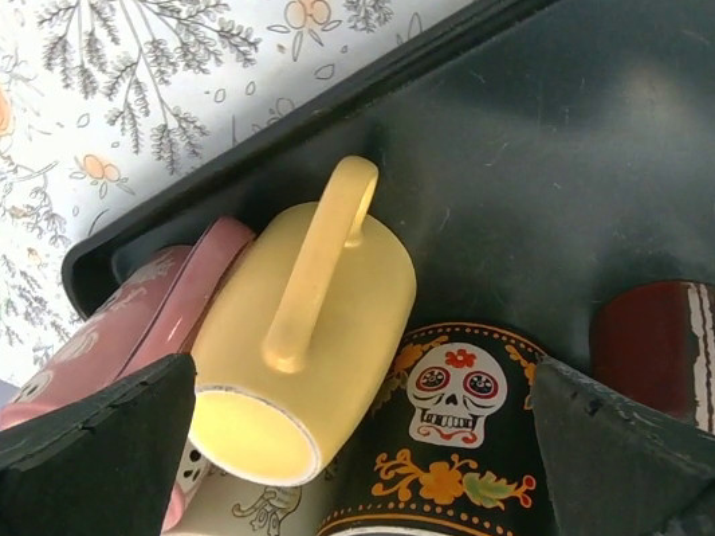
Prompt: Given the gripper's current pointing direction, how far ahead of the fingertips is the pale yellow cup at (303, 323)? (in cm) Number only.
Response: 3.6

Prompt: Along the gripper's pointing direction, how far is the fingertip plane from the black tray at (604, 128)? (in cm) Number only.
Response: 9.9

Prompt: What's the horizontal offset of the pink cup at (141, 327) from the tool tip in this view? (in cm) Number only. Count right as positive.
Response: -9.1

Prompt: What is the forward (approach-axis) distance from the jaw tips to the pink cup at (141, 327)? (in cm) Number only.
Response: 6.2

